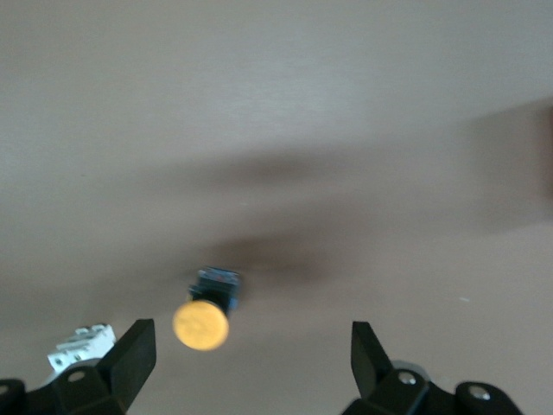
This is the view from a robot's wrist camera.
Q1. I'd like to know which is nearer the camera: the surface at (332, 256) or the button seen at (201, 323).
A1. button seen at (201, 323)

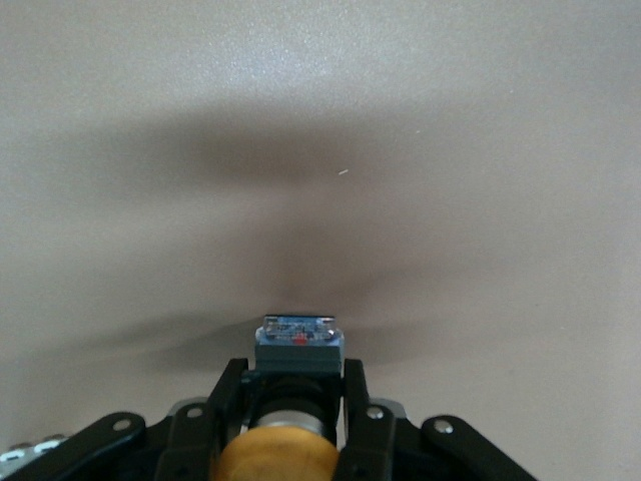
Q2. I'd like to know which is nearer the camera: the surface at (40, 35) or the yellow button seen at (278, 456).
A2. yellow button seen at (278, 456)

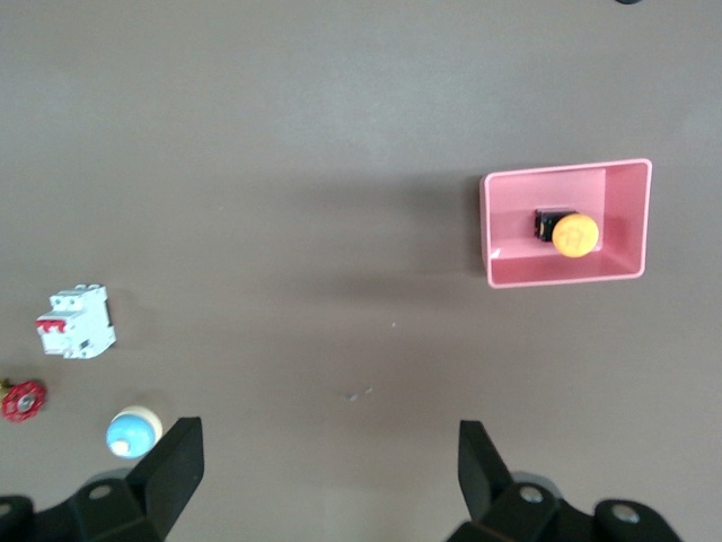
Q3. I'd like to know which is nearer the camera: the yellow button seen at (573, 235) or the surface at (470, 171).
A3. yellow button seen at (573, 235)

